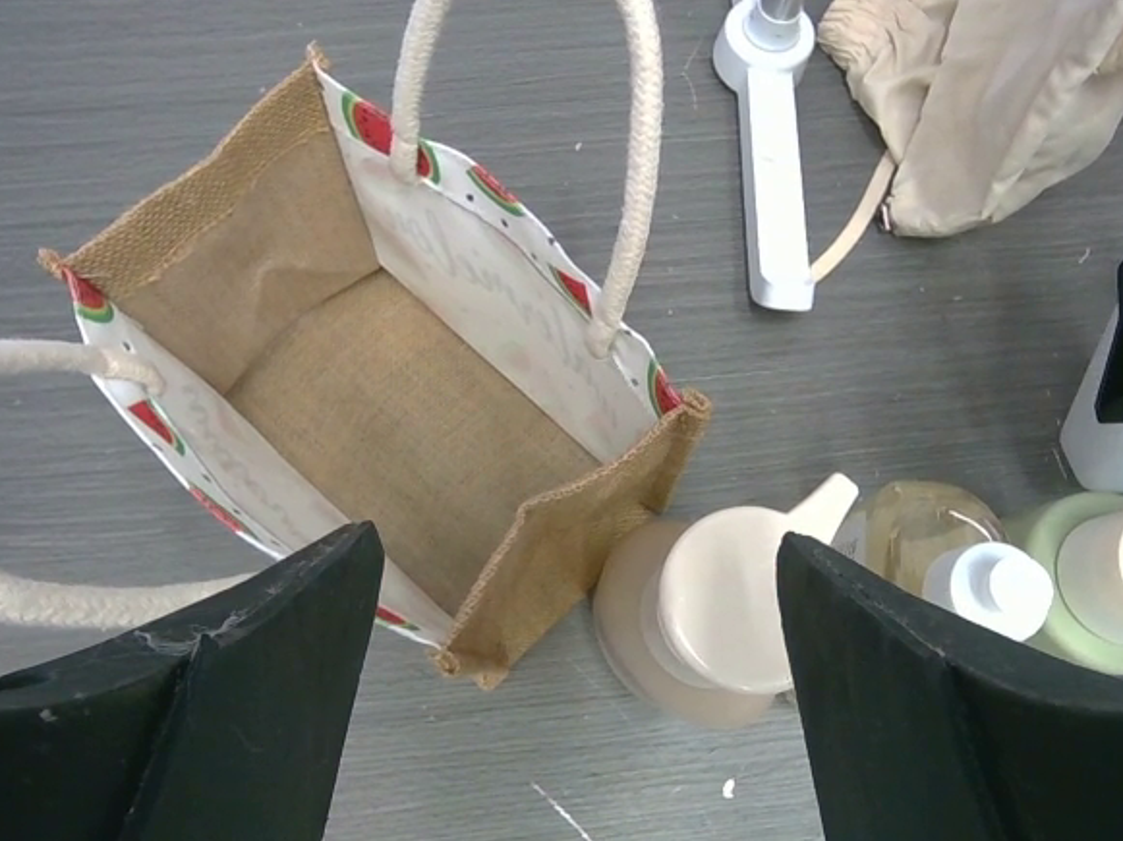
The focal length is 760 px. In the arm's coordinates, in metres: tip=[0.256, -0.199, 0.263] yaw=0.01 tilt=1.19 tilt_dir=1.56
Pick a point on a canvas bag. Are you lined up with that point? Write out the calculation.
Canvas bag: pixel (341, 331)
Where the gripper would land if lowered straight down: (560, 642)
Gap right in the picture: about -0.125 m
Gap up in the picture: about 0.169 m
Picture right, in the arm's axes = (cos(yaw), sin(yaw)) = (cos(0.01), sin(0.01)) = (1.000, 0.010)
Picture up, in the arm's axes = (-sin(yaw), cos(yaw)) = (-0.010, 1.000)
Move = gap right * picture right + gap up * picture up = -0.125 * (1.000, 0.010) + 0.169 * (-0.010, 1.000) = (-0.127, 0.168) m
Target = tip + move = (0.256, -0.199) + (-0.127, 0.168) = (0.129, -0.031) m
Distance to move = sqrt((-0.127)^2 + 0.168^2) = 0.211 m
Lined up (within 0.02 m)? 0.211 >= 0.02, so no
